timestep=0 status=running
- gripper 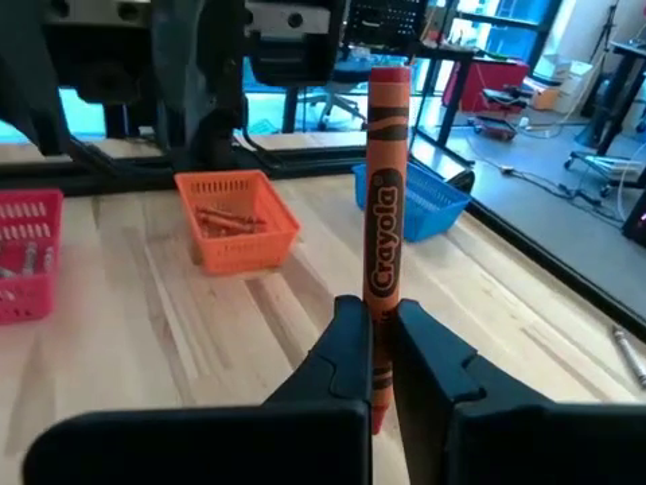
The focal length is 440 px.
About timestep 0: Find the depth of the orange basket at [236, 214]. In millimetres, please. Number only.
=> 594
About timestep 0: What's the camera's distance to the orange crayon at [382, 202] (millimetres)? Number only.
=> 89
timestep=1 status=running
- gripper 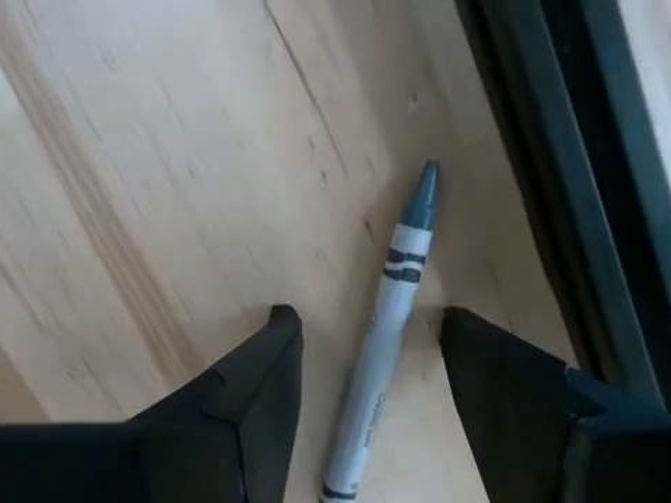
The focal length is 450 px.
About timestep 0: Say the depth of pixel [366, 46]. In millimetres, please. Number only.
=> 2341
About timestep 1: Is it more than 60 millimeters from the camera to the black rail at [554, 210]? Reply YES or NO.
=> YES
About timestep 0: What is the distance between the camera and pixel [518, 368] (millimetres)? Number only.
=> 438
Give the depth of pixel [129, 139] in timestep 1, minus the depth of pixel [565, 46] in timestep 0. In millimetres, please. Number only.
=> -4447
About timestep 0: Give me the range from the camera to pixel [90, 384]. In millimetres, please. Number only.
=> 359
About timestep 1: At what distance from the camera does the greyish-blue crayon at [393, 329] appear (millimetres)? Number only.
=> 100
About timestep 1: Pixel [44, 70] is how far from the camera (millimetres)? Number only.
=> 93
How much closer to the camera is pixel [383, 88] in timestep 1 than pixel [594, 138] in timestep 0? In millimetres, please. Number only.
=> 3852
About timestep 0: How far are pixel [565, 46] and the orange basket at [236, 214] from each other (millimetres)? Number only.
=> 5250
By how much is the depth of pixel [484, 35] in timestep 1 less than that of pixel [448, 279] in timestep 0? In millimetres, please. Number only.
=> 459
